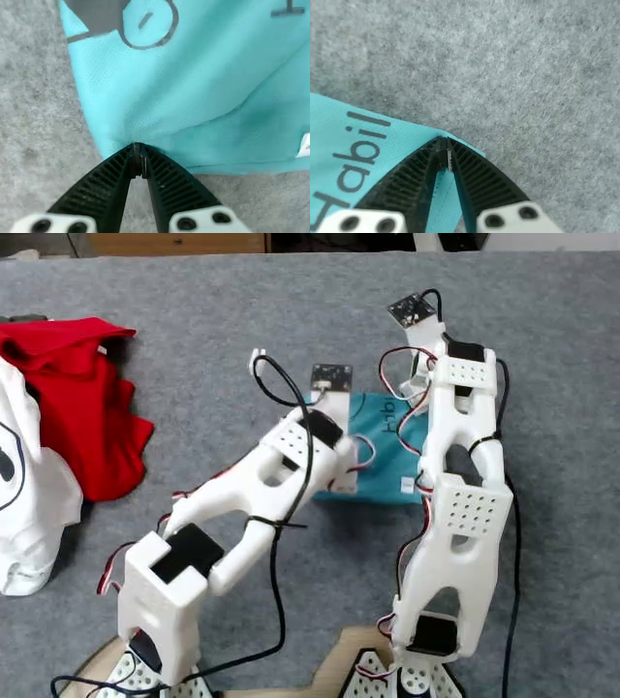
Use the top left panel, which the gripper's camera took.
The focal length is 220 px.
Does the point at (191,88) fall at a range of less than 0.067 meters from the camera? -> No
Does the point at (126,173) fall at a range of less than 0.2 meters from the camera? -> Yes
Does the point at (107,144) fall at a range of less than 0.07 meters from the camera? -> No
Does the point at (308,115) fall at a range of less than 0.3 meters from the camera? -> Yes
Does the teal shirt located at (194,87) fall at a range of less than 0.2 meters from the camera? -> Yes
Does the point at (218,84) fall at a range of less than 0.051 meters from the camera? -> No
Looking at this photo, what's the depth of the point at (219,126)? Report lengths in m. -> 0.131 meters
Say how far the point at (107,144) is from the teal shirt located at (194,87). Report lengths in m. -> 0.061 meters
